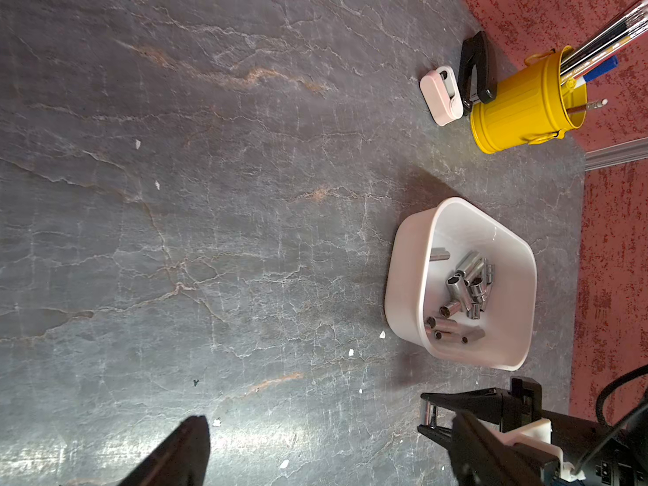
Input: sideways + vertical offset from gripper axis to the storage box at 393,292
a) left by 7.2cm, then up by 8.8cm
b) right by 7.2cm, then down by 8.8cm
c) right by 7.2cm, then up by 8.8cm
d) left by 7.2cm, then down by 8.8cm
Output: b
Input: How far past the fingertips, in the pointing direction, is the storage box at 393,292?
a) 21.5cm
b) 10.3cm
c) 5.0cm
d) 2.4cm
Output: a
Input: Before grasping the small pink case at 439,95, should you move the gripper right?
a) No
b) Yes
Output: b
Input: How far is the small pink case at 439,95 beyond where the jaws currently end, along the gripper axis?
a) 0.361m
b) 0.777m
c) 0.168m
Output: a
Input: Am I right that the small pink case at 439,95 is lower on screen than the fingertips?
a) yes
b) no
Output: b
